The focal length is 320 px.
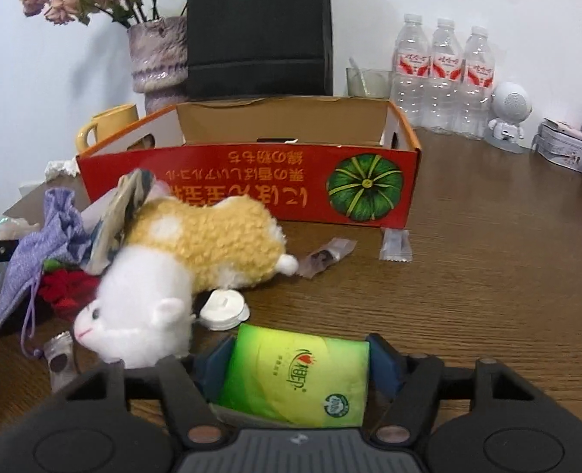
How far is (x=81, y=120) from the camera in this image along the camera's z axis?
0.750m

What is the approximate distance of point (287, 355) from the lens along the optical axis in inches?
4.80

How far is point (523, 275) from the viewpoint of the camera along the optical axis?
20.8cm

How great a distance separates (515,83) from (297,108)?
1.513 ft

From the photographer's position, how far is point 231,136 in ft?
1.567

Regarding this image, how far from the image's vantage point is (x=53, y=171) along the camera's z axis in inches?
18.11

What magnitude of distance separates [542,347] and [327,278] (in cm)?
15.8

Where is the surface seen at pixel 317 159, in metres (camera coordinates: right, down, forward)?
(0.020, -0.058, 0.238)

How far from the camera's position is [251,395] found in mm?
115

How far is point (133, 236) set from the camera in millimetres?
171

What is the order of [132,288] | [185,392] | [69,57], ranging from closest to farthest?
[185,392] → [132,288] → [69,57]

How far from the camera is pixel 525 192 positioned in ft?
1.109

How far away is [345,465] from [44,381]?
0.655 ft

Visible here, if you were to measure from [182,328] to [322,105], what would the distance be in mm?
376

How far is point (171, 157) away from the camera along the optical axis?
256mm

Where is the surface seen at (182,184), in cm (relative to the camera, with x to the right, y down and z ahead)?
(-9.7, -4.7, 27.2)

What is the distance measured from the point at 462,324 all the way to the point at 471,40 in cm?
55.0

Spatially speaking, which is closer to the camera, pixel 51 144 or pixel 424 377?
pixel 424 377

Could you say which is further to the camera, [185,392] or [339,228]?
[339,228]

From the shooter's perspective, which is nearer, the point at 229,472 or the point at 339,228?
the point at 229,472

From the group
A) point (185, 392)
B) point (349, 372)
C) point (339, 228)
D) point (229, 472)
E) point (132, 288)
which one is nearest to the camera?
point (229, 472)

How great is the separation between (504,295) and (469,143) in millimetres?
416

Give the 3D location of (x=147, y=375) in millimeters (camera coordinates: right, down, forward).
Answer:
(-42, 39, 79)
